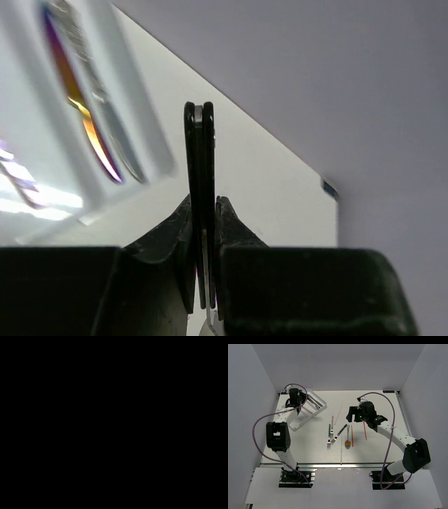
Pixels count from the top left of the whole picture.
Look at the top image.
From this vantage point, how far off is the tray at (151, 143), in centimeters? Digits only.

35.7

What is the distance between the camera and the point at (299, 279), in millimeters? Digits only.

32

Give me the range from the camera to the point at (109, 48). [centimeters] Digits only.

33.4

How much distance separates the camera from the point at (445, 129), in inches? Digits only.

19.7

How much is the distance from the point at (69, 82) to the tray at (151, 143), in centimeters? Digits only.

11.4

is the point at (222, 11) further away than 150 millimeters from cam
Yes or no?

Yes

